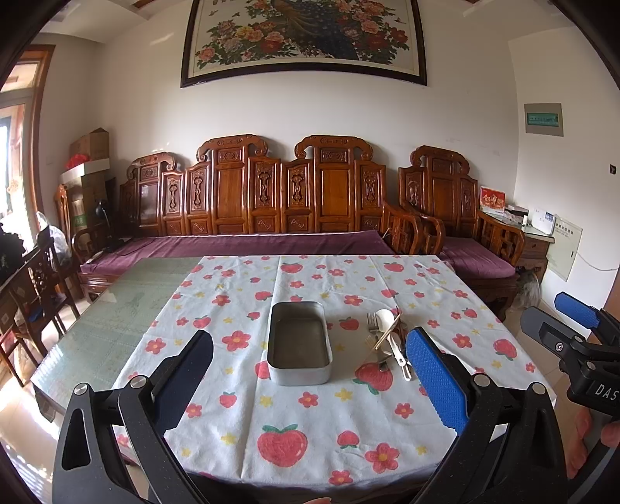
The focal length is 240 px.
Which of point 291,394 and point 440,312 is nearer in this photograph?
point 291,394

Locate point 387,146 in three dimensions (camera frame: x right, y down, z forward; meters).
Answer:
(0.542, -0.814, 1.452)

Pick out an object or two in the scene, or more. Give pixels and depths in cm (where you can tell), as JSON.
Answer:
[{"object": "empty grey metal tin", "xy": [299, 346], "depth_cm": 50.9}, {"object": "glass-topped table", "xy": [108, 321]}, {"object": "strawberry-print cloth", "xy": [310, 418], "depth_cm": 34.6}]

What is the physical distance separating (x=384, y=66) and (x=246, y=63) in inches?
37.98

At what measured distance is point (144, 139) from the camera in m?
1.370

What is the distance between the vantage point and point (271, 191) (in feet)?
4.925

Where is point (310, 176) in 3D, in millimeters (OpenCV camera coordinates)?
(8, -565, 1482)

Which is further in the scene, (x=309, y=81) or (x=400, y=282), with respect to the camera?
(x=309, y=81)

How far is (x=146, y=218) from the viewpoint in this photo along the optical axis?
1524 mm

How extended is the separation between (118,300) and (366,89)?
1.815 m

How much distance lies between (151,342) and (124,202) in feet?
5.483

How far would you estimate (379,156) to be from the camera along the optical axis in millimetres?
1480

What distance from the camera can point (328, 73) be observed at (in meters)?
1.238

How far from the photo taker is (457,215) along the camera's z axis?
1.508 meters

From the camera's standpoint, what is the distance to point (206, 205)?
151.4 centimetres

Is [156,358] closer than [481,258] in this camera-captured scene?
Yes

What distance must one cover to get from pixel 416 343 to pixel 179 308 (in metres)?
0.674

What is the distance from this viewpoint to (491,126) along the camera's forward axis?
129.9 centimetres
